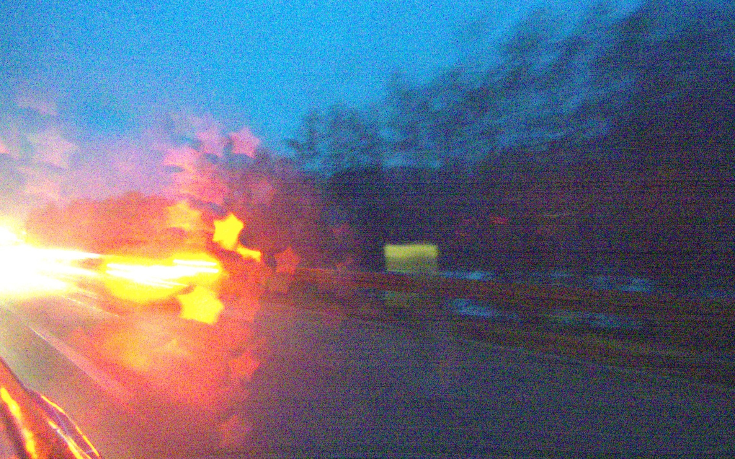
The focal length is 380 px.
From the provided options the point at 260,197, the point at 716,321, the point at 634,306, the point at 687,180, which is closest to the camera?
the point at 716,321

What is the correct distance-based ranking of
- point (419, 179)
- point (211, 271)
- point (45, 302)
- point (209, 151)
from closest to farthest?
point (211, 271), point (45, 302), point (419, 179), point (209, 151)

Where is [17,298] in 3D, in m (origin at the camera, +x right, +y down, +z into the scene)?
(-8.64, 1.71, 9.57)

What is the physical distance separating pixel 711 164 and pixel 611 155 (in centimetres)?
771

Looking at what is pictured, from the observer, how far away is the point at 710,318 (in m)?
4.04

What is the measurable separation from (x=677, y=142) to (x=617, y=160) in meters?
3.14

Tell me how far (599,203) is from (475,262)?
779 centimetres

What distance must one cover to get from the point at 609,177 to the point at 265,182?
30.6 m

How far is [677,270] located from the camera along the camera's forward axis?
16.2 metres

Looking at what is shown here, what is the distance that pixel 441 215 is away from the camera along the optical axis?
111 ft

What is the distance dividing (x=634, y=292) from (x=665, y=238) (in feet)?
63.0

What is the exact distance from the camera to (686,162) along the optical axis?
639 inches

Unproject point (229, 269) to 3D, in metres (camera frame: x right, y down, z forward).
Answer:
(-2.41, 0.74, 6.99)

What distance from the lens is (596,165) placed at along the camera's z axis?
1997 cm

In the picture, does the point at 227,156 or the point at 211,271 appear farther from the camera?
the point at 227,156

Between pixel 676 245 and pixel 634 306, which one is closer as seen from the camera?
pixel 634 306

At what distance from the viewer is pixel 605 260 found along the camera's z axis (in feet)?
62.7

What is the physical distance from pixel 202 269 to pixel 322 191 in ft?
118

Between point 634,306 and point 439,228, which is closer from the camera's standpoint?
point 634,306

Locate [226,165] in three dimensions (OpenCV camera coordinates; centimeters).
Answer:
(-1803, -804, 5067)

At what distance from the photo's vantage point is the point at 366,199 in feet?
134

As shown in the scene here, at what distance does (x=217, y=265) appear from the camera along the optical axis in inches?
268

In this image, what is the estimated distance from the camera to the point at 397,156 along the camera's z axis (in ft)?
113
